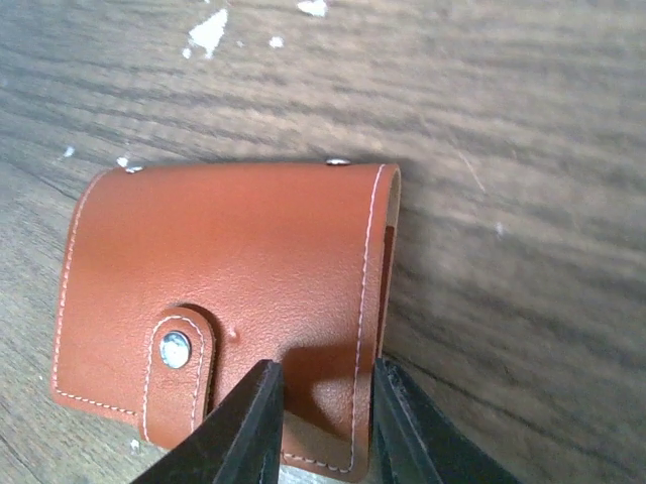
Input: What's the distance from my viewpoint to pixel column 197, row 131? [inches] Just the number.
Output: 5.5
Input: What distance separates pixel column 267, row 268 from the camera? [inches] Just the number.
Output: 3.9
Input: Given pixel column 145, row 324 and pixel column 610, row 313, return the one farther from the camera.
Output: pixel column 145, row 324
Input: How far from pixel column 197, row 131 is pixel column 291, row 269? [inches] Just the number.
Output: 2.9
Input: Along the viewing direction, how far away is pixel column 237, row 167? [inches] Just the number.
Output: 4.6
